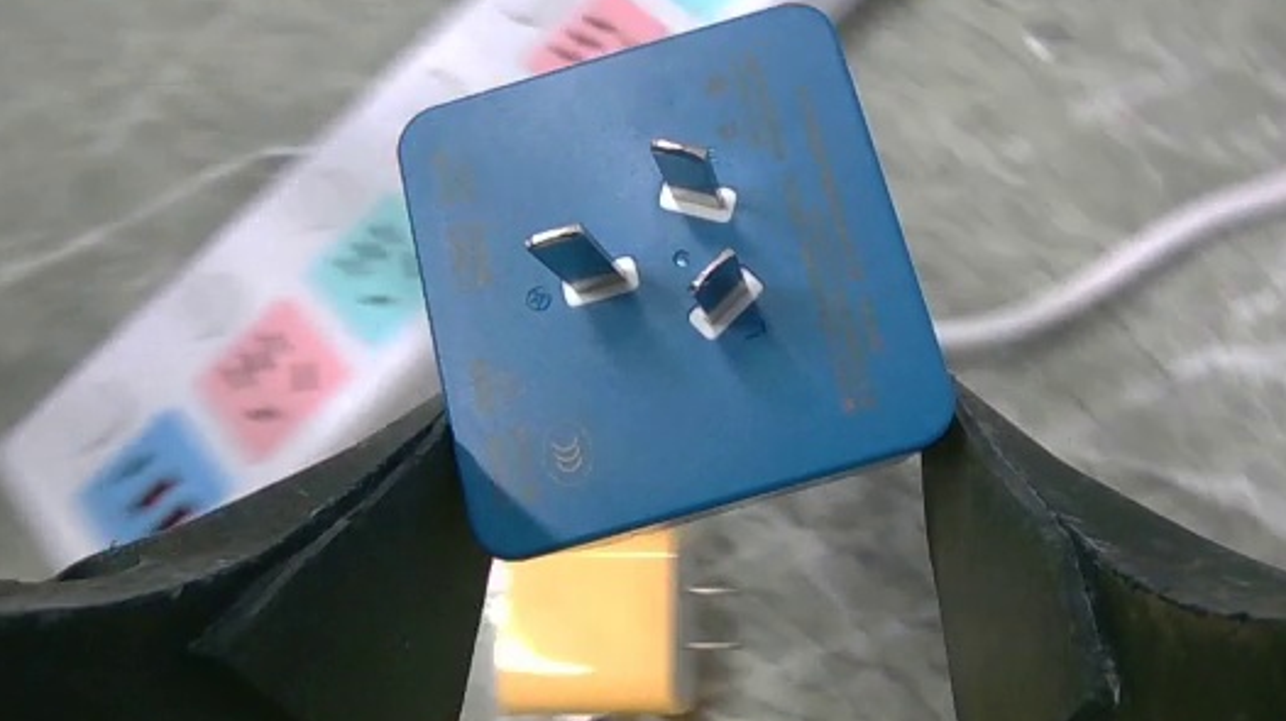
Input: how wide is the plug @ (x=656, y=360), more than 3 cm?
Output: Yep
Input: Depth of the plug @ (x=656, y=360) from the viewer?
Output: Depth: 0.115 m.
